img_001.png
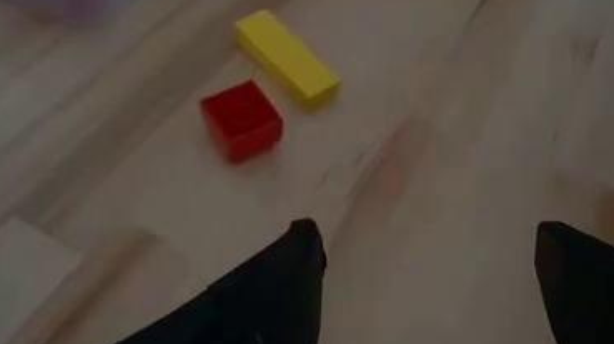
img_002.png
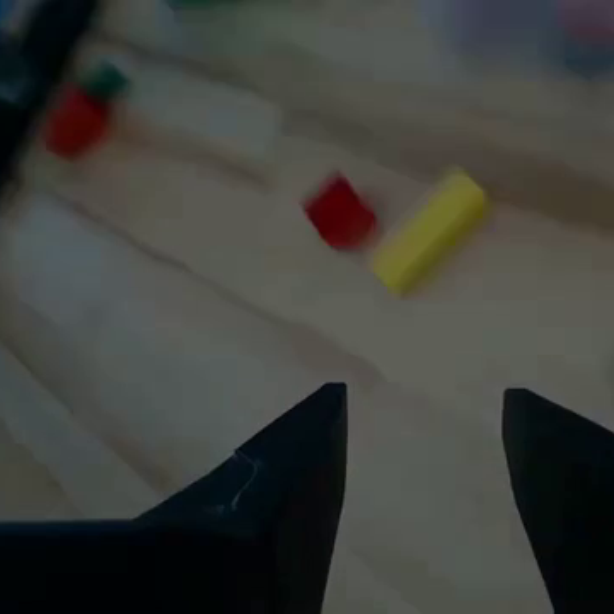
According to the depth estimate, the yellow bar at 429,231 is 30.3 cm from the camera.
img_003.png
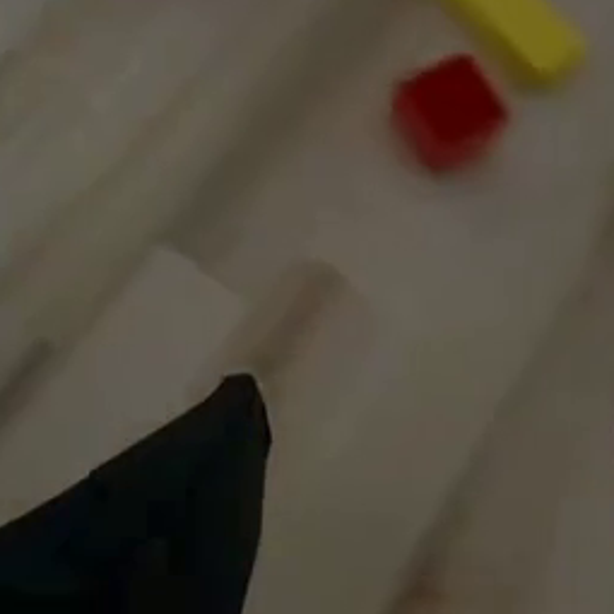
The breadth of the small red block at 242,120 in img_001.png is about 3.5 cm.
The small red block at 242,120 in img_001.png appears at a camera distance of 27.9 cm.
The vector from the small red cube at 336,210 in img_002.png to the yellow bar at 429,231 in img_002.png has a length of 5.7 cm.
